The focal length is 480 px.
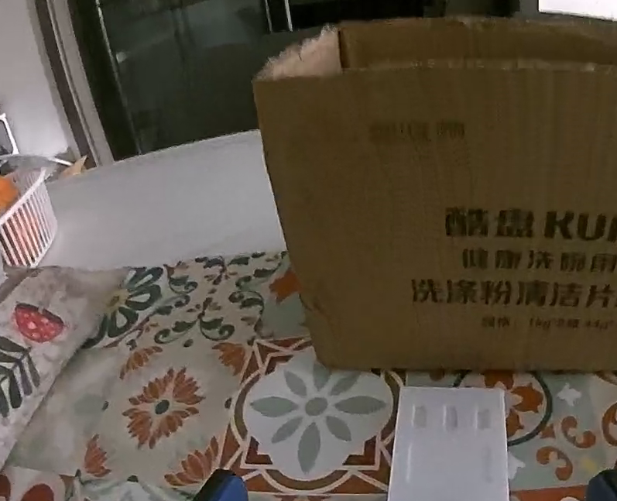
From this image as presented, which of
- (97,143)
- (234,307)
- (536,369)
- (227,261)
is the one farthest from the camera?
(97,143)

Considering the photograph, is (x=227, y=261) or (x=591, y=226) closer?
(x=591, y=226)

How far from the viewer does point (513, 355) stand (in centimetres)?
20.6

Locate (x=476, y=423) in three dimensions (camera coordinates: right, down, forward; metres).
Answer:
(0.070, 0.072, 0.181)

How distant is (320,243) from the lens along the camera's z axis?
19.6 centimetres

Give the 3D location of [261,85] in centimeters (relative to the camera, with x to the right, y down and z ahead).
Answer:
(-1.9, -5.9, 16.4)

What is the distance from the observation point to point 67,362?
31.2cm

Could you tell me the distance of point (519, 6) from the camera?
44.49 inches

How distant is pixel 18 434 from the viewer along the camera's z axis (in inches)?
9.95

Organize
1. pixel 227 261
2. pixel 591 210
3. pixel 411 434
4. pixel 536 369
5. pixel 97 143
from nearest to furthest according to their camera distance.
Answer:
pixel 591 210 → pixel 411 434 → pixel 536 369 → pixel 227 261 → pixel 97 143

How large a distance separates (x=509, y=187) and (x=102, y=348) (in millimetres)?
283

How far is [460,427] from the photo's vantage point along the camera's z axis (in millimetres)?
182

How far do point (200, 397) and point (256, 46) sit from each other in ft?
1.788

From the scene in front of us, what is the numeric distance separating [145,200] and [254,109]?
0.732 ft

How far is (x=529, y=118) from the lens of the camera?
142 millimetres

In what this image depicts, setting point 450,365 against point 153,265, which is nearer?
point 450,365

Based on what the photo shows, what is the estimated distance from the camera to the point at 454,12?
1.380 metres

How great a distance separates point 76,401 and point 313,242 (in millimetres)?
200

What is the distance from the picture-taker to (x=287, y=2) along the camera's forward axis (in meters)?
1.367

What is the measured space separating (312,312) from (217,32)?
1.494 m

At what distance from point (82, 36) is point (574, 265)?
182.0 centimetres

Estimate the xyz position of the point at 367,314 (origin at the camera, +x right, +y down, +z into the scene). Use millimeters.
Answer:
(27, 29, 214)

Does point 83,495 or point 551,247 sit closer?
point 551,247
